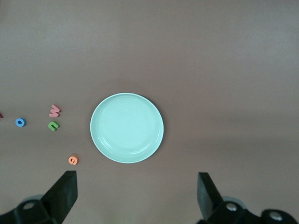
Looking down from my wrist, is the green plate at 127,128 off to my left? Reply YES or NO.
YES

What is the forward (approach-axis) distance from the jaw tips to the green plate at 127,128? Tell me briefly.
The green plate at 127,128 is 0.409 meters ahead.

